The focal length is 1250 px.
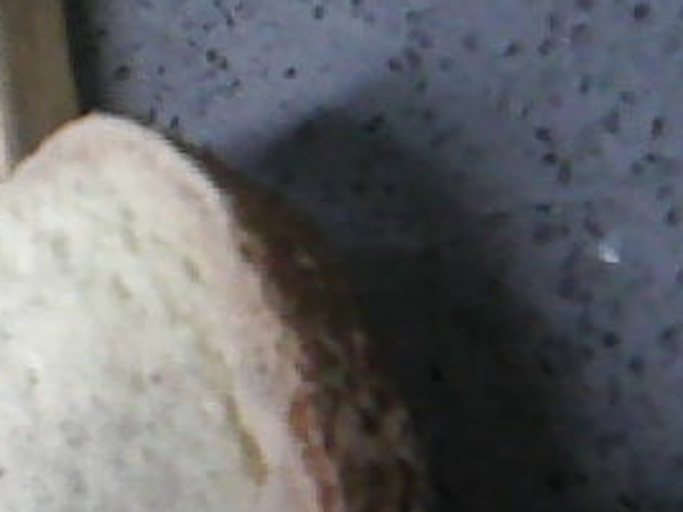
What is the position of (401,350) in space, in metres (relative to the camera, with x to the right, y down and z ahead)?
(0.007, 0.011, 0.144)

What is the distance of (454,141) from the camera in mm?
147

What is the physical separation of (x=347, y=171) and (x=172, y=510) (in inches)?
2.16

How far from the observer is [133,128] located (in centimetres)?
12.8

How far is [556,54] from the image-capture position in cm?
14.2

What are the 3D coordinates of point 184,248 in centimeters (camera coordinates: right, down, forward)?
(-1.5, -0.1, 12.1)

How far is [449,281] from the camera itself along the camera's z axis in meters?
0.142

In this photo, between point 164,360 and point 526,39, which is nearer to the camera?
point 164,360

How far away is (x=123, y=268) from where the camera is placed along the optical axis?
12.5 cm

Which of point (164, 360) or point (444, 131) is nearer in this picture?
point (164, 360)

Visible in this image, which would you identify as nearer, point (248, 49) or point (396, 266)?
point (396, 266)

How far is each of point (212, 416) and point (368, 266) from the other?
0.132 ft

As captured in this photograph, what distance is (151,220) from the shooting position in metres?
0.124

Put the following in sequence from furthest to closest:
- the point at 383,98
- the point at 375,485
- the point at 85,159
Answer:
the point at 383,98
the point at 85,159
the point at 375,485

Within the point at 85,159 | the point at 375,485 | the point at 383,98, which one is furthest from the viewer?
the point at 383,98

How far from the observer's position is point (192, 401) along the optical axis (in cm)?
11.6

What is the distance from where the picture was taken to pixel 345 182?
0.506 ft

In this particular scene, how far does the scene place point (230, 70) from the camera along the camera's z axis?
0.171m

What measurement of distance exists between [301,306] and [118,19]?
88 mm

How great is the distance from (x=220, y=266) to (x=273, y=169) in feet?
0.149

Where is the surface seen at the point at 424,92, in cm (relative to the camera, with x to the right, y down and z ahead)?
(1.0, -1.9, 15.1)
